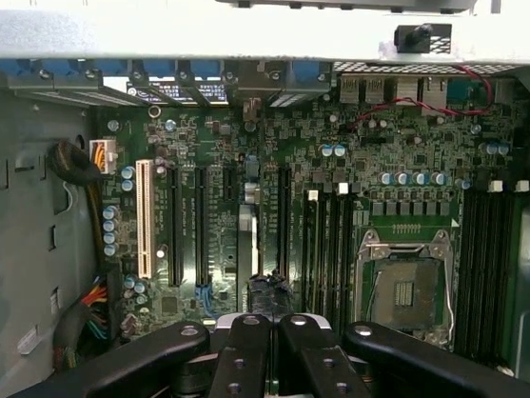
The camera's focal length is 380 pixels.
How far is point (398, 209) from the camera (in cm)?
28.3
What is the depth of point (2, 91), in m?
0.172
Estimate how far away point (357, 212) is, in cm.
28.4
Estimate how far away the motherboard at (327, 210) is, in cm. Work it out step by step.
Real size ≈ 27.6 cm
Edges: (104, 206), (466, 213)
Size in the image = sqrt((466 - 104)^2 + (213 - 206)^2) = 362 px
Depth = focal length * real size / size in the image = 380 * 27.6 / 362 = 29.0 cm
